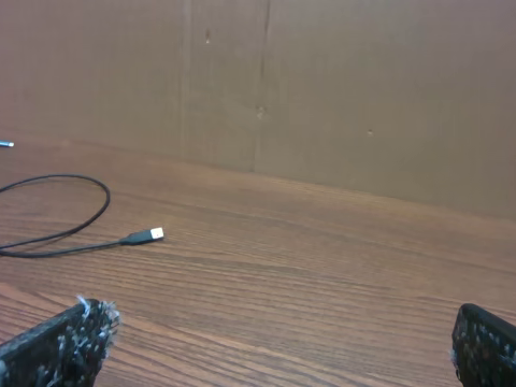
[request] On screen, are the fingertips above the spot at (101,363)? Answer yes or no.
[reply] Yes.
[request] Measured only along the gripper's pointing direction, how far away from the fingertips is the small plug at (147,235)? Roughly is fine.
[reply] About 0.29 m along the axis.
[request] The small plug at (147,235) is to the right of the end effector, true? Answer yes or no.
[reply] no
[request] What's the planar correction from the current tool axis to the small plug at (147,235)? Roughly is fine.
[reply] Move the gripper 0.17 m to the left and 0.15 m down.
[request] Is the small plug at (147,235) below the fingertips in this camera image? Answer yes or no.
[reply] No.
